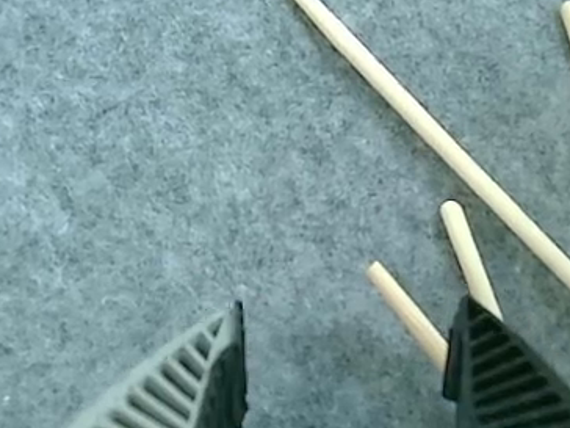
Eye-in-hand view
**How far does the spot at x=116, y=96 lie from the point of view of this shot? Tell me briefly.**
Approximately 19.2 centimeters.

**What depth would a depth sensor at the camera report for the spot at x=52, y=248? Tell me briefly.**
Approximately 18.0 centimeters.

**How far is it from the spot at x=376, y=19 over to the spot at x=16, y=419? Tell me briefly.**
Close to 14.5 centimeters.

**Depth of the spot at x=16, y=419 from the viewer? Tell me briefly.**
Its depth is about 17.0 centimeters.

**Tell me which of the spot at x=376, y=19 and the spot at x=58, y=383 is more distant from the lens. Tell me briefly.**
The spot at x=376, y=19 is further away.

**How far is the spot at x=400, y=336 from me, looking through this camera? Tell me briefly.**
That's 19.3 centimeters.

